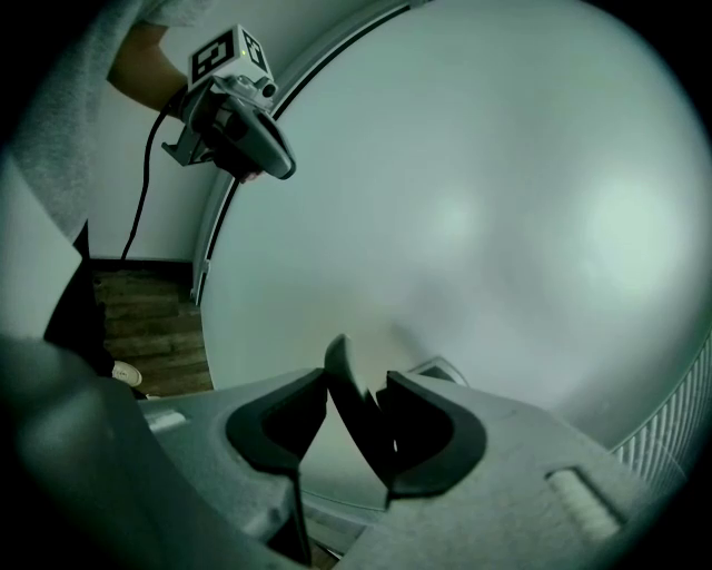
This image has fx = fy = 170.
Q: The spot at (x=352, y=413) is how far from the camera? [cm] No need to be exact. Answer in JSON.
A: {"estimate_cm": 9}
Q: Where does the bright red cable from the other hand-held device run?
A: The cable from that device is black, not red, and it runs down towards the floor.
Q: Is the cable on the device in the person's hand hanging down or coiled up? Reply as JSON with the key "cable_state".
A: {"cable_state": "hanging down"}
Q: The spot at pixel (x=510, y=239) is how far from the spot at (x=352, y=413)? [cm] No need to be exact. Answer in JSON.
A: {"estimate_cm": 18}
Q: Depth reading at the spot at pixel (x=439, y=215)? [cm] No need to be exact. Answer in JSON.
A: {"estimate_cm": 15}
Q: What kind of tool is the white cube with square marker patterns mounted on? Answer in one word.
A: Gripper
